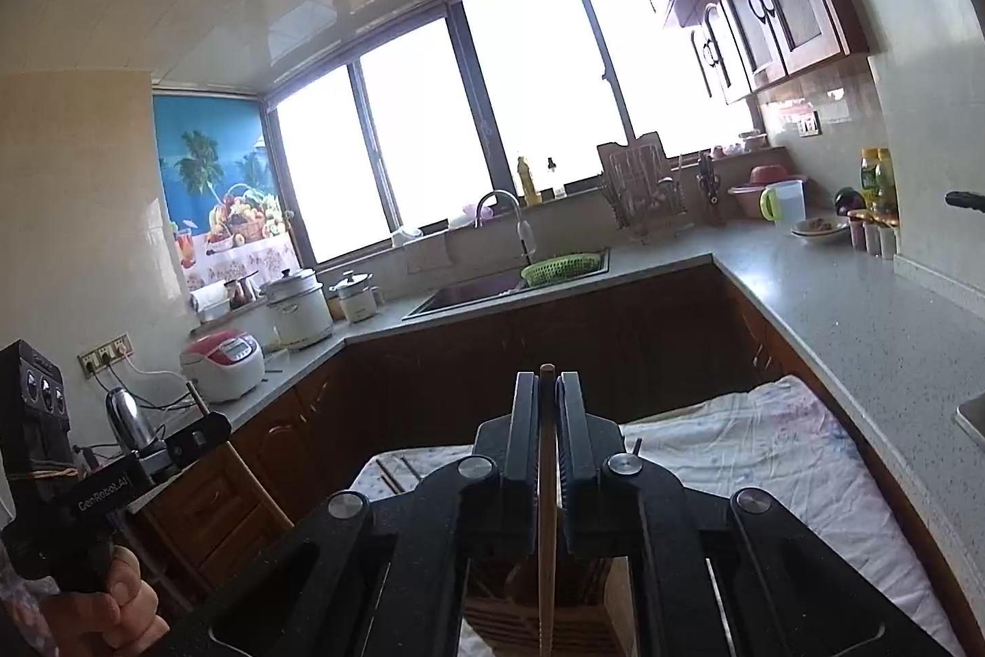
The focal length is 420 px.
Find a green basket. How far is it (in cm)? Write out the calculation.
Location: (554, 270)
Opposite edges: (522, 278), (601, 258)
Size in the image = √((601 − 522)² + (278 − 258)²) = 81 px
Real size ≈ 29.7 cm
Distance = focal length × real size ÷ size in the image = 420 × 29.7 ÷ 81 = 154.0 cm
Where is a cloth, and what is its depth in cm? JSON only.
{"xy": [774, 437], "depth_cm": 47.4}
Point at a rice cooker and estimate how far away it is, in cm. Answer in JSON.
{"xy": [223, 362], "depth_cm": 102.9}
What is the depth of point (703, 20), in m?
1.322
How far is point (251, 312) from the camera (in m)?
1.620
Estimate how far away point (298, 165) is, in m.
2.188
